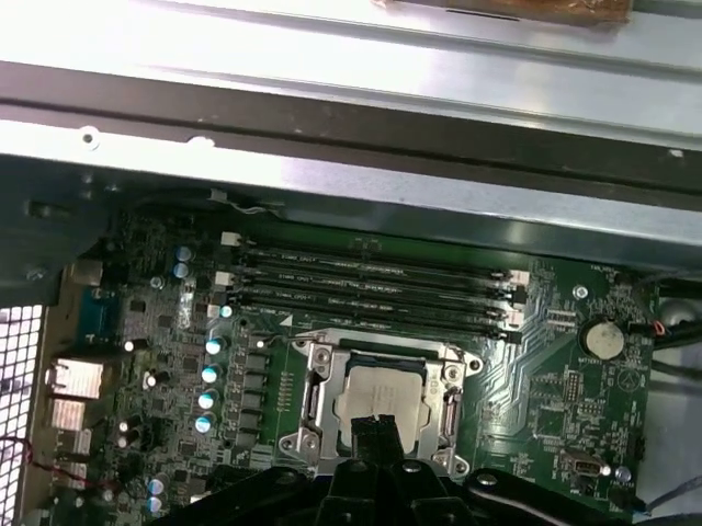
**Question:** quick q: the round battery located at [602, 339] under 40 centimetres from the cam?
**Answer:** Yes.

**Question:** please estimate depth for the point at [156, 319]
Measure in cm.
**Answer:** 23.5 centimetres.

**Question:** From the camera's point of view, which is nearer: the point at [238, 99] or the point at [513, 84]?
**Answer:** The point at [238, 99].

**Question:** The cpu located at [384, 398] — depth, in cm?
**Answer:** 22.5 centimetres.

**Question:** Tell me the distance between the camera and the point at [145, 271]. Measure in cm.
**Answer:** 23.6 centimetres.

